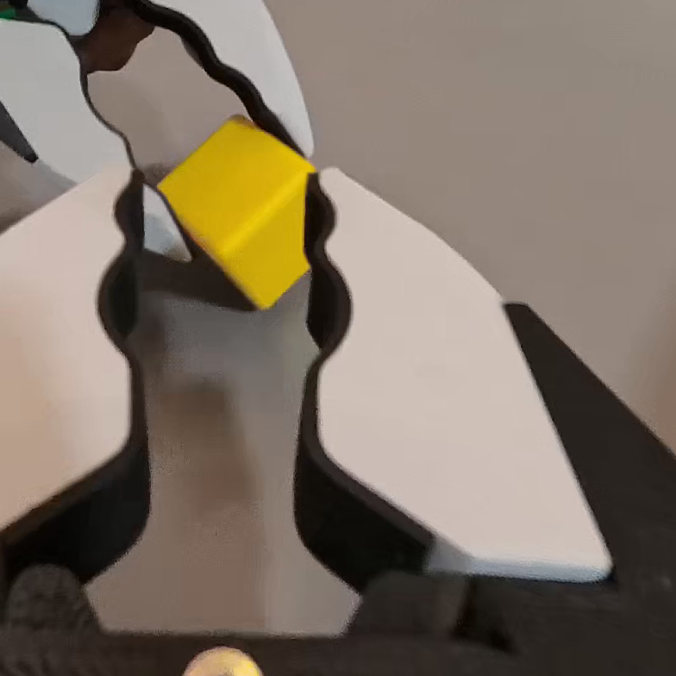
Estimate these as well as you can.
- What distance is the point at (271, 176) from the camera at?
A: 0.20 m B: 0.35 m C: 0.59 m D: 0.12 m
- A
- What distance is the point at (513, 26) from the camera at?
A: 1.95 m B: 0.56 m C: 1.05 m D: 0.30 m
- D
- What distance is the point at (274, 485) from the camera at?
A: 0.38 m B: 0.21 m C: 0.11 m
- B
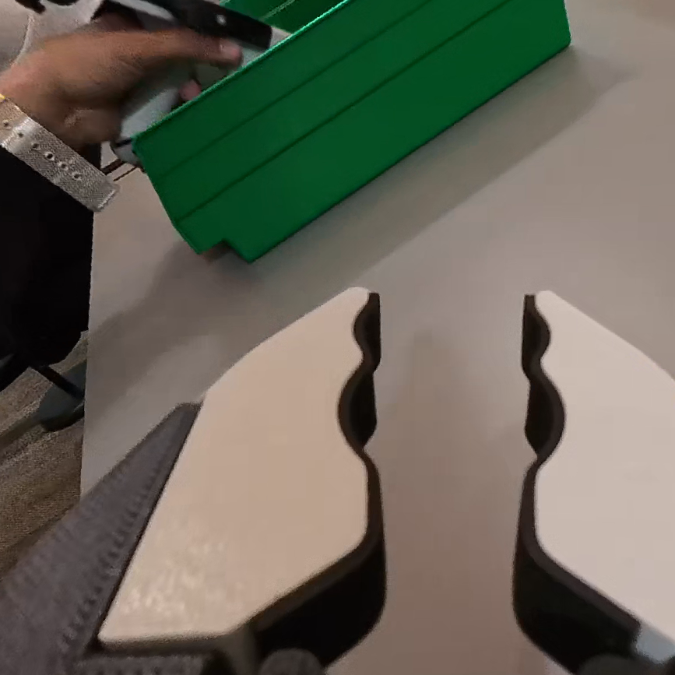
- What distance is the point at (90, 510) from the camera at?
A: 0.08 m B: 0.05 m
- A
- What distance is the point at (395, 247) from the camera at?
A: 0.35 m B: 0.74 m
- A
- What distance is the point at (210, 177) from the camera at?
A: 0.10 m B: 0.05 m C: 0.38 m D: 0.19 m
- C
